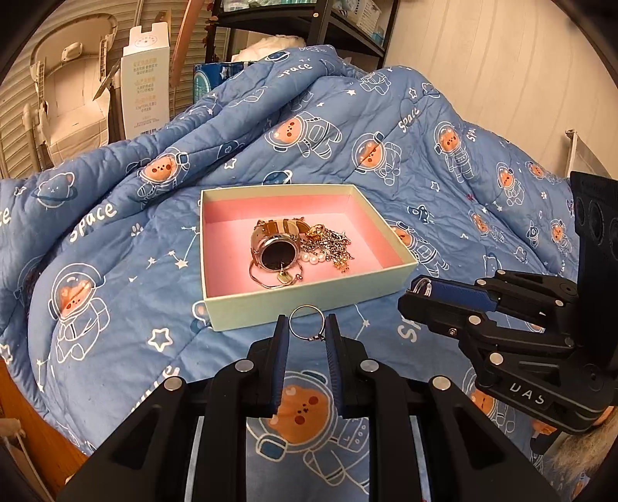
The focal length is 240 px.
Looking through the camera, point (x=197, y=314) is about 0.190m away.
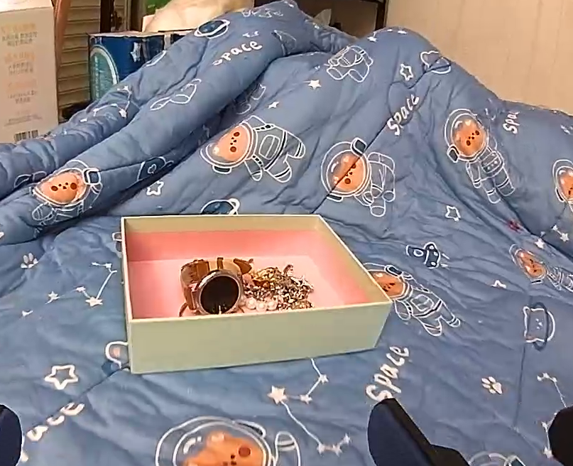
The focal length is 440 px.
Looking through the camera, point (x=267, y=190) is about 0.503m away.
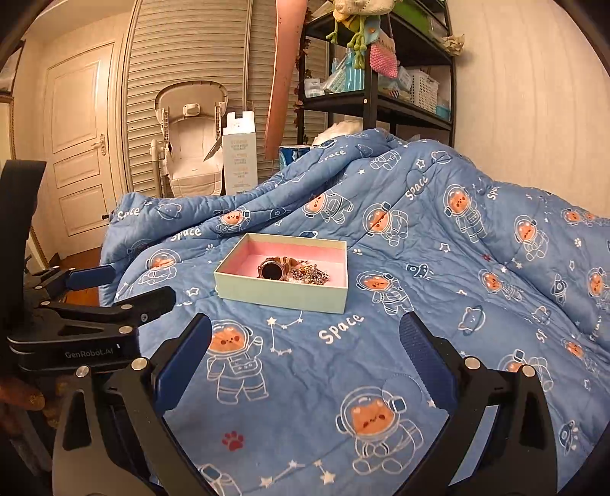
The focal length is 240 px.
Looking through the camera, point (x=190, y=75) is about 1.127m away.
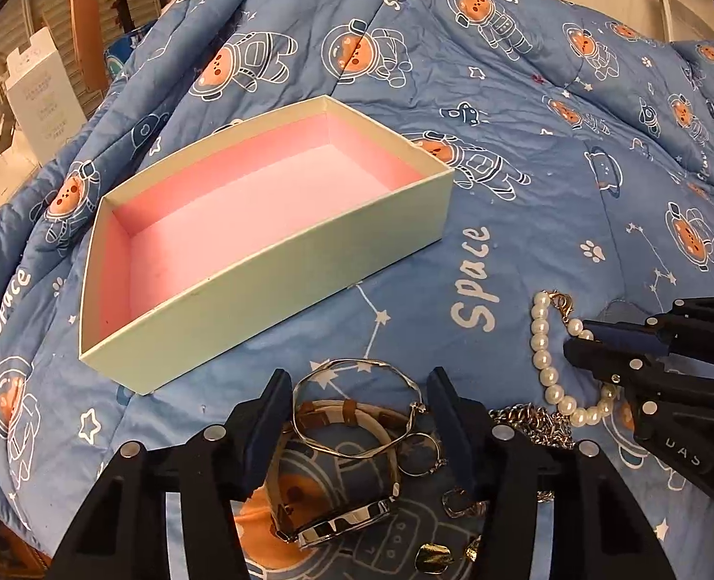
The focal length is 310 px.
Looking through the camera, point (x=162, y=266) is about 0.184m away.
